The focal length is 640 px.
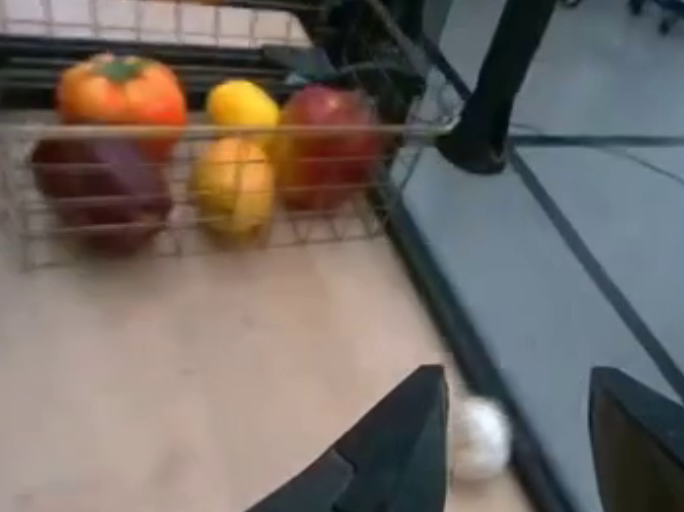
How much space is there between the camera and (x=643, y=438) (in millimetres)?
73

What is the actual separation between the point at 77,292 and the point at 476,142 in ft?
5.971

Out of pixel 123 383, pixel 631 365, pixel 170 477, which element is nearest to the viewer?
pixel 170 477

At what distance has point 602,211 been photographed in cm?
214.7

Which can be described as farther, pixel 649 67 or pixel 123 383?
pixel 649 67

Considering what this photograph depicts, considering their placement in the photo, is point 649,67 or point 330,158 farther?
point 649,67

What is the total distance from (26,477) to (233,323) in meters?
0.138

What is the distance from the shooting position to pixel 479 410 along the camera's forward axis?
35.3 centimetres

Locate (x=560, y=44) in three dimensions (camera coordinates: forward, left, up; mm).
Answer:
(3149, -1117, 1084)

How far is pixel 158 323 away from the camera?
41.2 cm

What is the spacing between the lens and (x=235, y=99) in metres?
0.513

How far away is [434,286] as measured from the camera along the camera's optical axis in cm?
45.9

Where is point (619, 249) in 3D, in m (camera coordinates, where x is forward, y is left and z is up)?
(2.015, -0.930, 0.025)

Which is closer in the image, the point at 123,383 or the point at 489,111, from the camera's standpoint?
the point at 123,383

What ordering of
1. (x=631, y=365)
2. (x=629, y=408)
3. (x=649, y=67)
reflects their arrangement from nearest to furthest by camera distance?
1. (x=629, y=408)
2. (x=631, y=365)
3. (x=649, y=67)

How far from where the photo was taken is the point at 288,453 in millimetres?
363

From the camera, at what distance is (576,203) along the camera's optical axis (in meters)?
2.155

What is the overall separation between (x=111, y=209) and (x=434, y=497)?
0.363 m

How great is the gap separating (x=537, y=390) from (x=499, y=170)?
93.2 cm

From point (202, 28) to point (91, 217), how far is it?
11.97 inches

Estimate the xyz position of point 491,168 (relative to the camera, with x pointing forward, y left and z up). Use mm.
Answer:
(2167, -522, 303)

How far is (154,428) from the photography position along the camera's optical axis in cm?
36.3

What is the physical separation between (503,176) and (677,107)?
1.381 m
